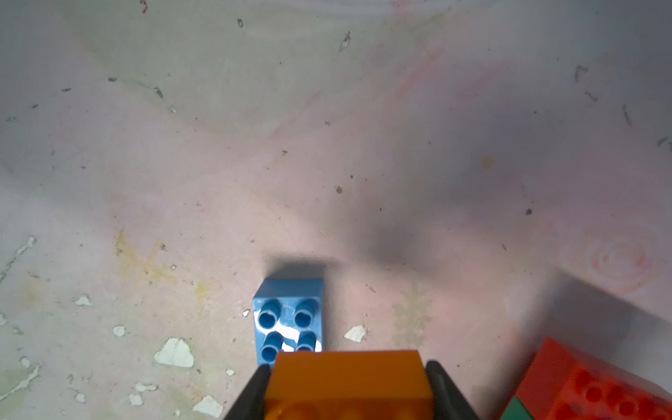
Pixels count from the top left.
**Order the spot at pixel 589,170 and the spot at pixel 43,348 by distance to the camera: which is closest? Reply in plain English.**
The spot at pixel 589,170 is the nearer one.

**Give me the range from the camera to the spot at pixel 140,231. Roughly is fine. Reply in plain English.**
I'd say 15 cm.

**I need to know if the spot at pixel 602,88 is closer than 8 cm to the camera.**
no

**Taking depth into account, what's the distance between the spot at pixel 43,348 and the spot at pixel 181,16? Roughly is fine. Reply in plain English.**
roughly 18 cm

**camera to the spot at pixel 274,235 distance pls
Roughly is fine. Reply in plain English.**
Approximately 15 cm.

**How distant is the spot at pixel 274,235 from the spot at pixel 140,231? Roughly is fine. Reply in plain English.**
Approximately 7 cm.

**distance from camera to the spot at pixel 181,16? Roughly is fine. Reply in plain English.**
About 13 cm.

